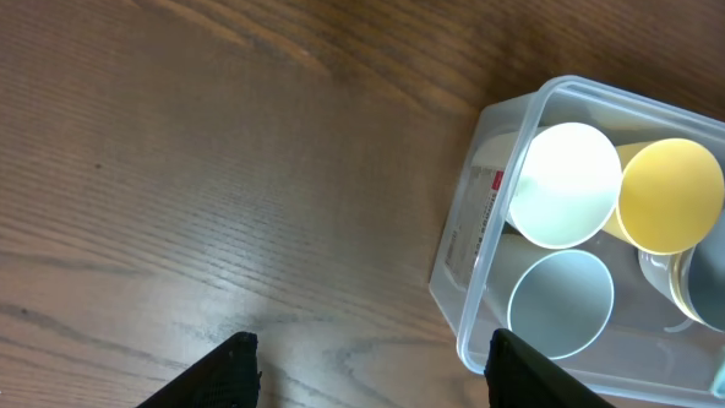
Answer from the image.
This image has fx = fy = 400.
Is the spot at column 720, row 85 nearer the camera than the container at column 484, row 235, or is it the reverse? The container at column 484, row 235
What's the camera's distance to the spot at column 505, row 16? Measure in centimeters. 30.6 cm
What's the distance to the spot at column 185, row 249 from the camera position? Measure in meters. 0.301 m
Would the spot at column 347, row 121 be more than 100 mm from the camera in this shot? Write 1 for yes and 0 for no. 1
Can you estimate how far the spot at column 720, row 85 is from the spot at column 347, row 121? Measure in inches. 13.1 in
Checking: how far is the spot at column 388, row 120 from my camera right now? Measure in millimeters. 307 mm
